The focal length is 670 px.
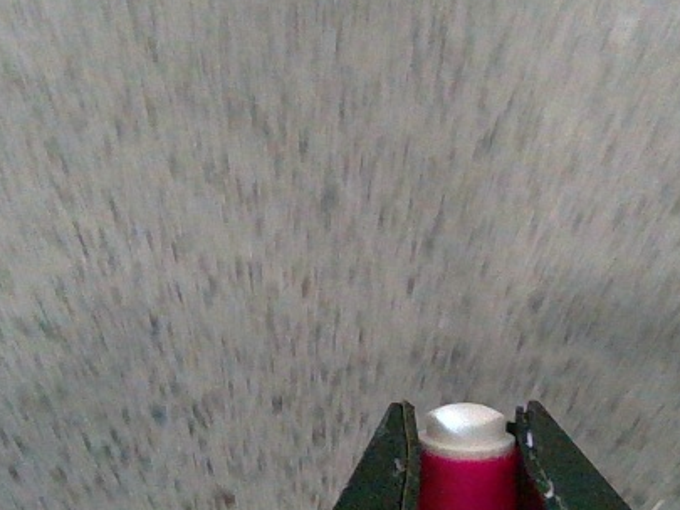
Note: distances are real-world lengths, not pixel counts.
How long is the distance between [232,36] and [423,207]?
6.7 centimetres

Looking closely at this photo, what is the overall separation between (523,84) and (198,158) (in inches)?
3.08

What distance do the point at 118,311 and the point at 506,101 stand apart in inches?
3.98

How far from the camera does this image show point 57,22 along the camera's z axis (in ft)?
0.598

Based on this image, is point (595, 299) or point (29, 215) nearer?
point (595, 299)

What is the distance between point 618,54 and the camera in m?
0.150

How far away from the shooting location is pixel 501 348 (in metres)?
0.138

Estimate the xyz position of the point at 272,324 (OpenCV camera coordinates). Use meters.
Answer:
(-0.015, 0.015, 0.149)

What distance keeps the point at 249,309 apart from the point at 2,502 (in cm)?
6.9

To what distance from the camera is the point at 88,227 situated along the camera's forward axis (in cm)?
16.4

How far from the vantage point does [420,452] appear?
0.089m

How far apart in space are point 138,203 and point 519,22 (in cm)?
10.0

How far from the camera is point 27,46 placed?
0.597ft

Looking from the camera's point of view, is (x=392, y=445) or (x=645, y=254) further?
(x=645, y=254)

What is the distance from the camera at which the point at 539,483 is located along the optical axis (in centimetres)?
7.6

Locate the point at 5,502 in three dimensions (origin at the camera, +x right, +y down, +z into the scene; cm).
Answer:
(-7.3, 5.5, 15.0)

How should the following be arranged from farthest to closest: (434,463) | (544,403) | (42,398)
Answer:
(42,398) > (544,403) > (434,463)

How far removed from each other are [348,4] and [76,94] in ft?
0.237

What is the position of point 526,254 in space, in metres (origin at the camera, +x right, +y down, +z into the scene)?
(0.040, 0.000, 0.142)

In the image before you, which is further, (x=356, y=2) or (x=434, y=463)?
(x=356, y=2)

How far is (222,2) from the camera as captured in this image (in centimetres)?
17.4

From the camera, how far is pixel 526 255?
142 mm

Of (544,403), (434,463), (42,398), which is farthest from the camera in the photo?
(42,398)
